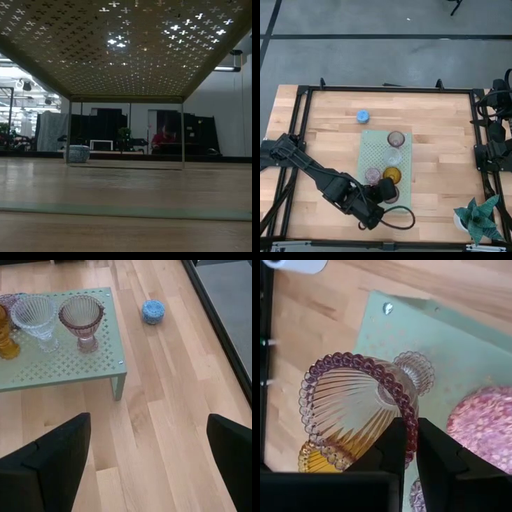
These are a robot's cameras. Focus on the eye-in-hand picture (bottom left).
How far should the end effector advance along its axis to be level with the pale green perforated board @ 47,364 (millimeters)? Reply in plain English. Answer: Around 298 mm forward.
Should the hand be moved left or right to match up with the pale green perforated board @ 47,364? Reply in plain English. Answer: Left for the pale green perforated board @ 47,364.
